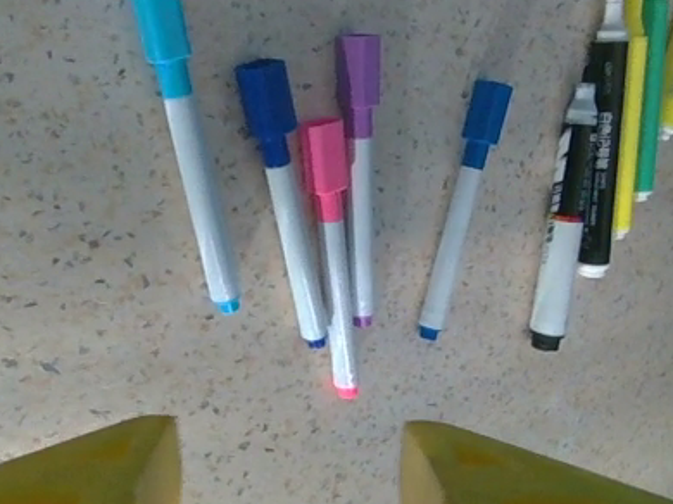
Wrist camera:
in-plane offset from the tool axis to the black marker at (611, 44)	right: 5.6in, then up: 0.1in
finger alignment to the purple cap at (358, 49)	right: 0.9in, then up: 0.7in
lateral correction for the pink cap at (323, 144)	right
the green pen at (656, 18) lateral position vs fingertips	right: 6.7in
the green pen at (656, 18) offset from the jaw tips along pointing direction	9.9in
